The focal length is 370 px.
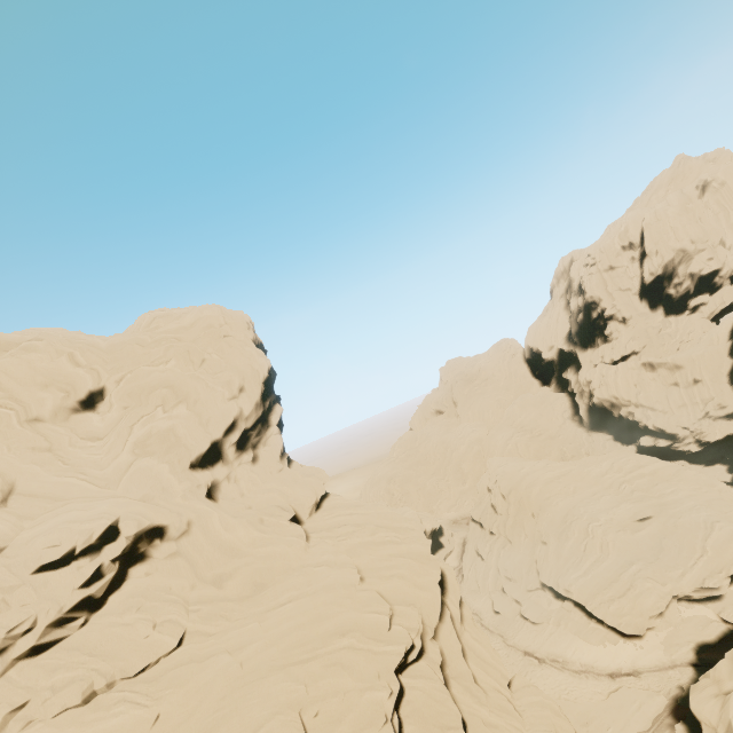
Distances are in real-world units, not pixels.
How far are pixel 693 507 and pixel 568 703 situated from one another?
23.0 meters

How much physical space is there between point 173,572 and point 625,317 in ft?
233

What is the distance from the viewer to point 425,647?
21094mm

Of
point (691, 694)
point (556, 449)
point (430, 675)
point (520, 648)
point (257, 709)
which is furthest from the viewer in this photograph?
point (556, 449)

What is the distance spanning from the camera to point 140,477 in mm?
23156

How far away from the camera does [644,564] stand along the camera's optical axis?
115 ft

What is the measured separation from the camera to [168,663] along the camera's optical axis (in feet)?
60.5

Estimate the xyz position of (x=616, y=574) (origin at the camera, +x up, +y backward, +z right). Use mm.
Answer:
(-19727, -34781, 23749)

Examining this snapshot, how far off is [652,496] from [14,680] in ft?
175

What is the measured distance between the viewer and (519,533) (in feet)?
146

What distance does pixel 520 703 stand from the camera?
23.9 m

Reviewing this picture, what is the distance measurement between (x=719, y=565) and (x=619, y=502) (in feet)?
28.8

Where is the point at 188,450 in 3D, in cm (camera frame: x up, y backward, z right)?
(-567, -2469, -1200)

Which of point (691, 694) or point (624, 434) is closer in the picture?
point (691, 694)

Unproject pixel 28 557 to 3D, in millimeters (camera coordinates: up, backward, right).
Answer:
(-9593, -18438, -17026)

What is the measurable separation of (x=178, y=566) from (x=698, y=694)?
33.2 meters

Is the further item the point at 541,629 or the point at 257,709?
the point at 541,629

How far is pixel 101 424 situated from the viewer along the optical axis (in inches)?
1059

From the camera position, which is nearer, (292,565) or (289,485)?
(292,565)

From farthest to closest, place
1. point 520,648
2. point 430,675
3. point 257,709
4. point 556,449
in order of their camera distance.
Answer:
point 556,449
point 520,648
point 430,675
point 257,709

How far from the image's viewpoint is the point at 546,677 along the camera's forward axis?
3206 cm

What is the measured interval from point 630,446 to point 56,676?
75.4 metres

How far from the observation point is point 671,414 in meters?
56.8
